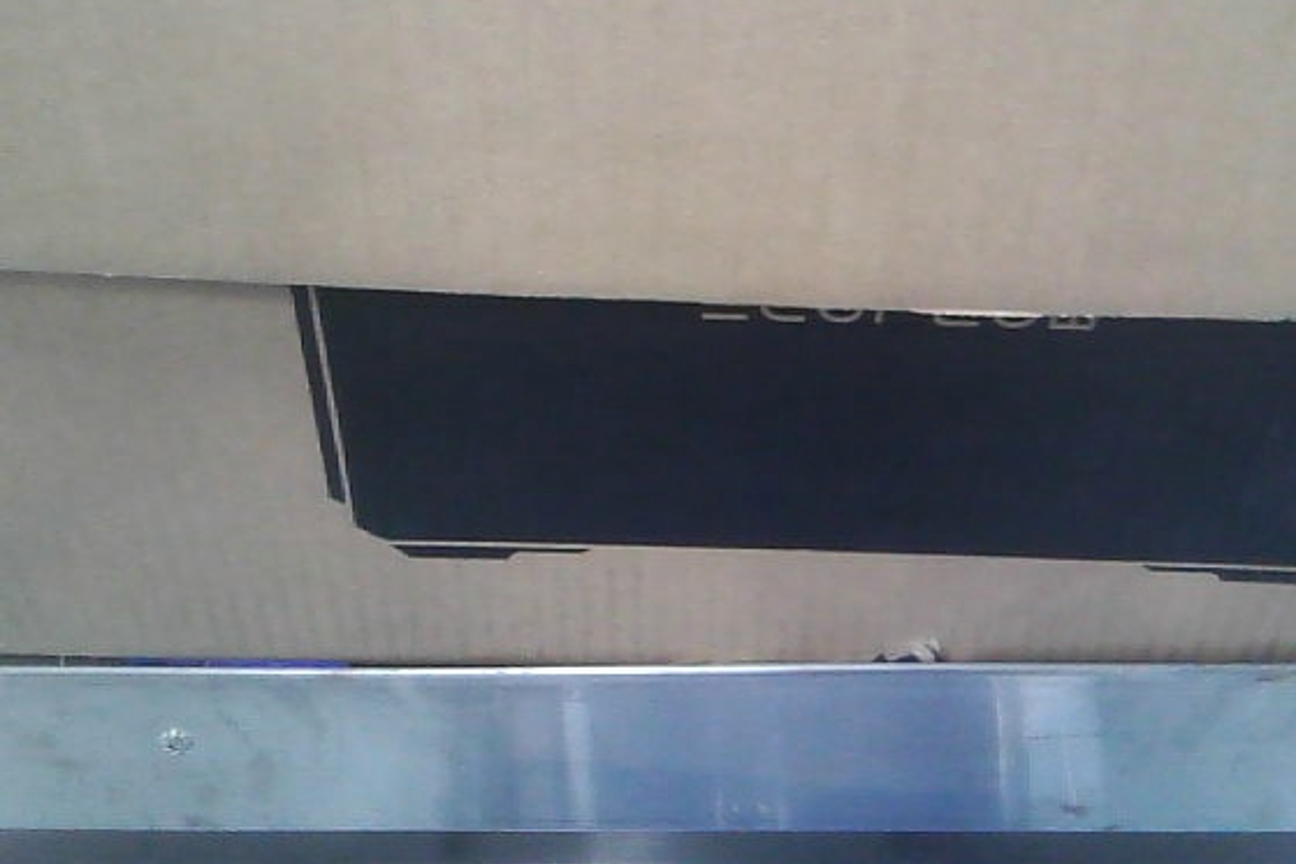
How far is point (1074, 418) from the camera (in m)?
0.255
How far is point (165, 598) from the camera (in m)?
0.282
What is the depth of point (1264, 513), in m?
0.269
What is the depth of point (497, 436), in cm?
25.6
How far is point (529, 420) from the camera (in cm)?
25.4
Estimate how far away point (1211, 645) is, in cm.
29.1
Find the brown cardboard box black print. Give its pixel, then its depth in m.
(541, 304), 0.240 m
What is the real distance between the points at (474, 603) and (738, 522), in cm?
7.0
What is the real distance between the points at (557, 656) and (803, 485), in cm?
8.3
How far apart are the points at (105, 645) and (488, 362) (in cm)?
13.8
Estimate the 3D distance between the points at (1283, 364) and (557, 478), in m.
0.163
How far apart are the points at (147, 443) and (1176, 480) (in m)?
0.235
